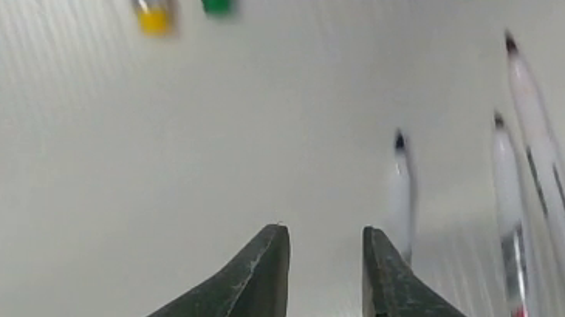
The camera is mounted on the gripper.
I need to know whether the green cap seen at (219, 0) is less than 6 cm from the hand's fingertips.
A: No
B: Yes
Answer: A: No
